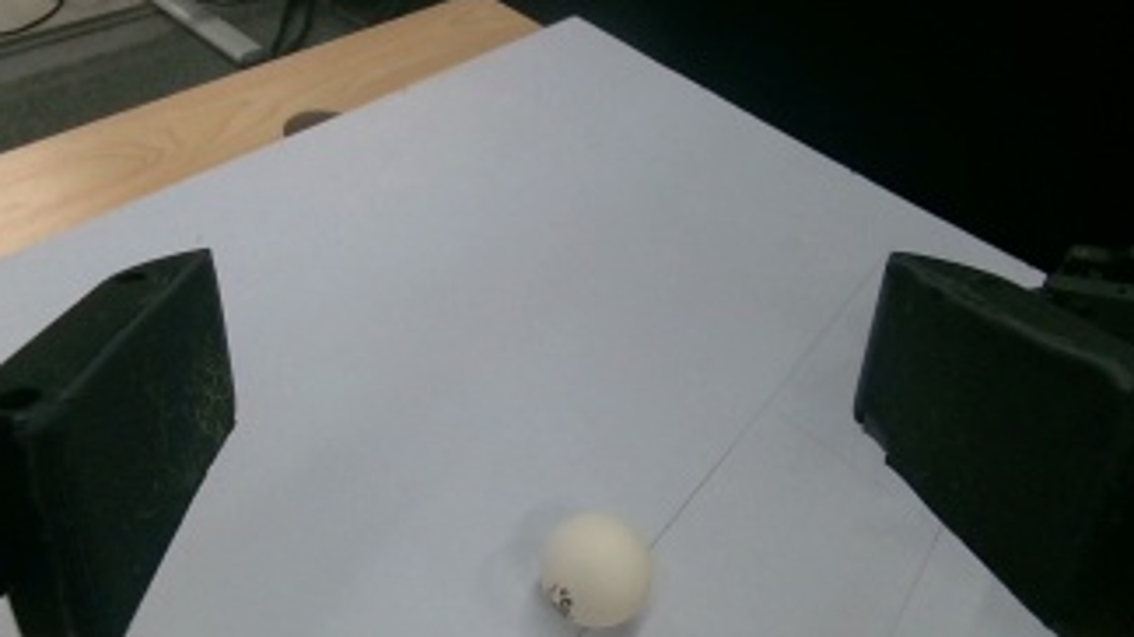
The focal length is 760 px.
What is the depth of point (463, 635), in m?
0.27
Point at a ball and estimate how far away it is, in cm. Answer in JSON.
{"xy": [596, 568], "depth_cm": 25.7}
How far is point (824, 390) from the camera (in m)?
0.39
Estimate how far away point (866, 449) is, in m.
0.37
